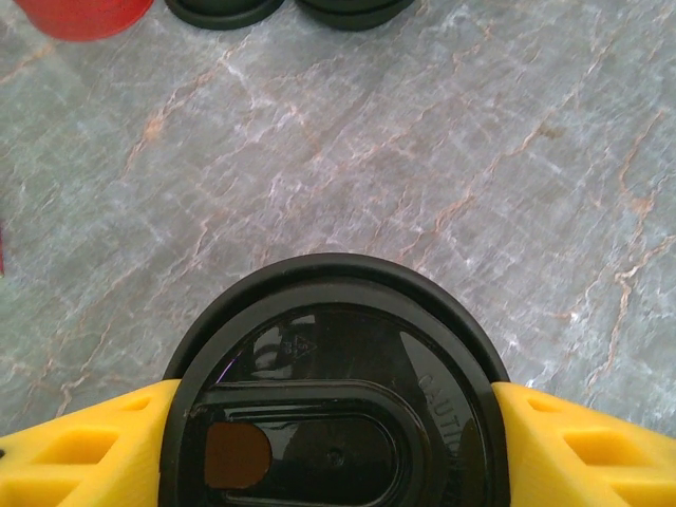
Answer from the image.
At what distance from the camera does the counter at (444, 157) appear?
Answer: I'd estimate 241 mm.
Report the depth difference of the point at (169, 16) with respect to the point at (50, 288).
Answer: by 56 mm
Quick one: depth of the point at (504, 104)?
Answer: Roughly 252 mm.
How far off is the point at (200, 419) from whoever took this picture?
Answer: Depth: 84 mm.
Give an estimate of the distance between the counter at (444, 157) and the point at (504, 104).
Answer: My estimate is 55 mm.
camera to the point at (581, 356) distance pls
Answer: 205 mm from the camera.
Checking: how far is the point at (658, 359) from my camera right now?
Answer: About 204 mm from the camera.
Checking: how far is the point at (613, 251) from my camera right now?
Answer: Somewhere near 222 mm.
